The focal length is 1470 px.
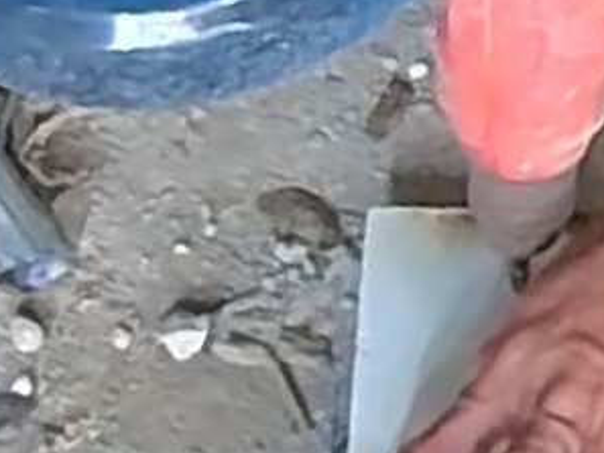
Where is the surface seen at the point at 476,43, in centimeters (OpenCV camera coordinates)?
(4.6, -4.9, 40.3)

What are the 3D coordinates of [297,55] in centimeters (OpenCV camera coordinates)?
(-0.2, -6.3, 55.1)

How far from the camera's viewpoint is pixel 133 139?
59.7 centimetres

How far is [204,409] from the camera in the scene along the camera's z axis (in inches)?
21.06

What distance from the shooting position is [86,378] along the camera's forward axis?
538 mm

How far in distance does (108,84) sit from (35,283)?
81 mm

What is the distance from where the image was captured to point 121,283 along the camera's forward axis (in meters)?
0.559

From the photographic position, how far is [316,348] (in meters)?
0.553

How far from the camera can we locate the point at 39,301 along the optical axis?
21.81 inches

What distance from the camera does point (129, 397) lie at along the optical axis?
21.05 inches

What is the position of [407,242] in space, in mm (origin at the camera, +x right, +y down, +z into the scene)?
(38, 6, 544)

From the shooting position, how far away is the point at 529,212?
47.4 centimetres

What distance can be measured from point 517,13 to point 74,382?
23.3 centimetres

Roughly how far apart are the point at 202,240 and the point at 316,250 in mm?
44

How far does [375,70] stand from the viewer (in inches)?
24.33

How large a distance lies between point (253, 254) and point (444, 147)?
90mm
